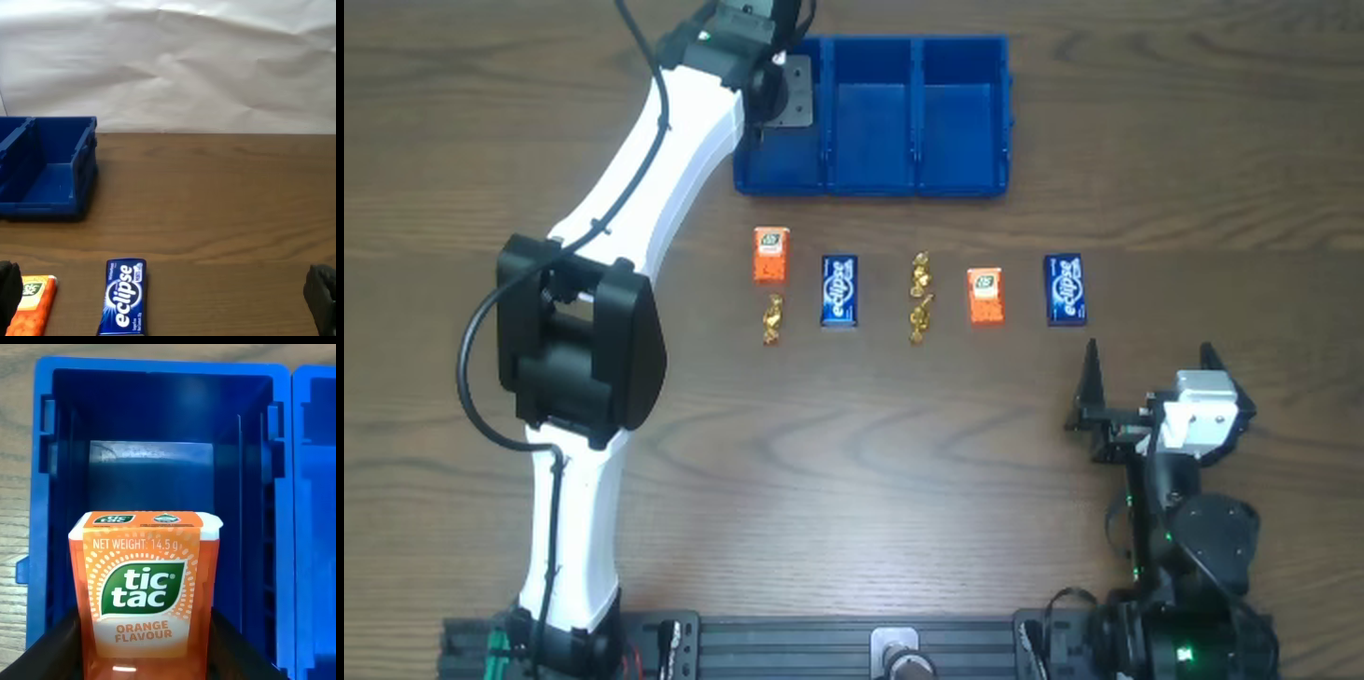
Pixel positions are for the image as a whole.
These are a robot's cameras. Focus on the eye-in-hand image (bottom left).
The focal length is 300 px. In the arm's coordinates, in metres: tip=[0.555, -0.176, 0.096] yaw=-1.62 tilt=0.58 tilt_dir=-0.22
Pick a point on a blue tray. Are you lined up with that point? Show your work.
Blue tray: pixel (38, 512)
Where the gripper would land: (140, 624)
Error right in the picture: about -0.037 m
Error up in the picture: about 0.036 m
Picture right, in the arm's axes = (cos(yaw), sin(yaw)) = (cos(-1.62), sin(-1.62)) = (-0.049, -0.999)
Picture up, in the arm's axes = (-sin(yaw), cos(yaw)) = (0.999, -0.049)
Move = error right * picture right + error up * picture up = -0.037 * (-0.049, -0.999) + 0.036 * (0.999, -0.049) = (0.038, 0.035) m
New position = tip + move = (0.555, -0.176) + (0.038, 0.035) = (0.593, -0.141) m
Length of the move = sqrt(0.038^2 + 0.035^2) = 0.052 m
Lined up (within 0.02 m)? 0.052 >= 0.02, so no
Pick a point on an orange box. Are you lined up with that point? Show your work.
Orange box: pixel (147, 589)
Where the gripper would land: (140, 624)
Error right in the picture: about 0.001 m
Error up in the picture: about 0.014 m
Picture right, in the arm's axes = (cos(yaw), sin(yaw)) = (cos(-1.62), sin(-1.62)) = (-0.049, -0.999)
Picture up, in the arm's axes = (-sin(yaw), cos(yaw)) = (0.999, -0.049)
Move = error right * picture right + error up * picture up = 0.001 * (-0.049, -0.999) + 0.014 * (0.999, -0.049) = (0.014, -0.002) m
New position = tip + move = (0.555, -0.176) + (0.014, -0.002) = (0.569, -0.178) m
Length of the move = sqrt(0.014^2 + (-0.002)^2) = 0.014 m
Lined up (within 0.02 m)? 0.014 < 0.02, so yes
